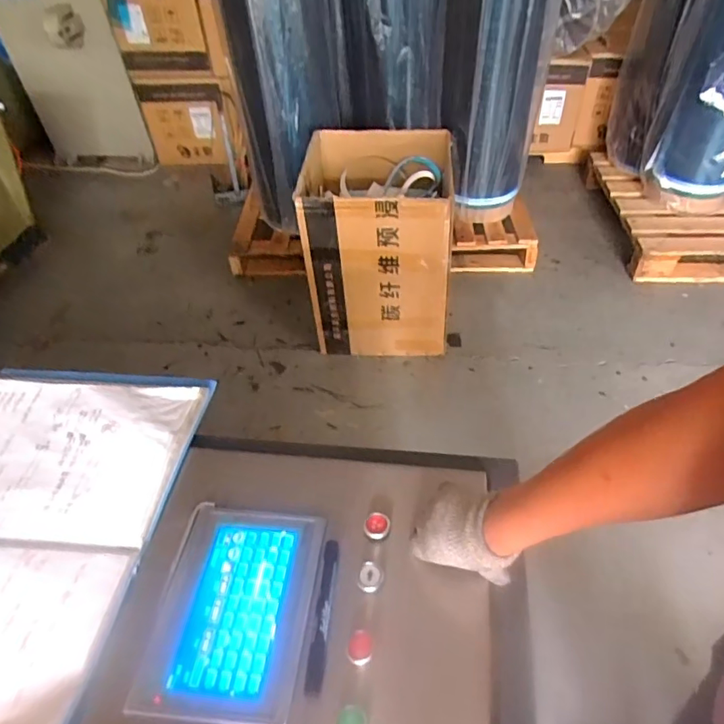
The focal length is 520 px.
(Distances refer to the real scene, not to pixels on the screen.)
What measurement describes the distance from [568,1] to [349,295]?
6.029 ft

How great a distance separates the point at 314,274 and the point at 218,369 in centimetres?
49.7

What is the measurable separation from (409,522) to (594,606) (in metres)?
0.82

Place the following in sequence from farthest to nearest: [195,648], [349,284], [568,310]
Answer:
[568,310]
[349,284]
[195,648]

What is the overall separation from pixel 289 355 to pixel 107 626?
4.407 ft

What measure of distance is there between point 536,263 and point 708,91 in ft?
3.00

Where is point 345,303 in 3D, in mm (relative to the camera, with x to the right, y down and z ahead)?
(-47, -183, 1652)

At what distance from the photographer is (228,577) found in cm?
55.0

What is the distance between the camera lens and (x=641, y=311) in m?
1.94

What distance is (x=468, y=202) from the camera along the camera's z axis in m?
2.03

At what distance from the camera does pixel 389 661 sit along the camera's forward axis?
48.9 cm

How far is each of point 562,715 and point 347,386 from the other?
1.01 m

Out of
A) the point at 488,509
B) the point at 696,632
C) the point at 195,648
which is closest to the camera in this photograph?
the point at 488,509

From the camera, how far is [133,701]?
0.48 m

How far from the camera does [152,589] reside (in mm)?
554

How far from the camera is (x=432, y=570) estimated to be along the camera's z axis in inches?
20.93

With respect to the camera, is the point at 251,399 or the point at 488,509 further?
the point at 251,399

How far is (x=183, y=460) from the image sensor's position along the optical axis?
65.2 centimetres

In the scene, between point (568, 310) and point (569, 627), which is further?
point (568, 310)

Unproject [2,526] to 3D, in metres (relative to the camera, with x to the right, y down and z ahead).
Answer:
(-0.387, 0.179, 0.600)

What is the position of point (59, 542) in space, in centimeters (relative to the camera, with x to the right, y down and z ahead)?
(-31.7, 19.0, 58.0)

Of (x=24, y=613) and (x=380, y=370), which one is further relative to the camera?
(x=380, y=370)

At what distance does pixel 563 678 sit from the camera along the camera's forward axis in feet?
3.55
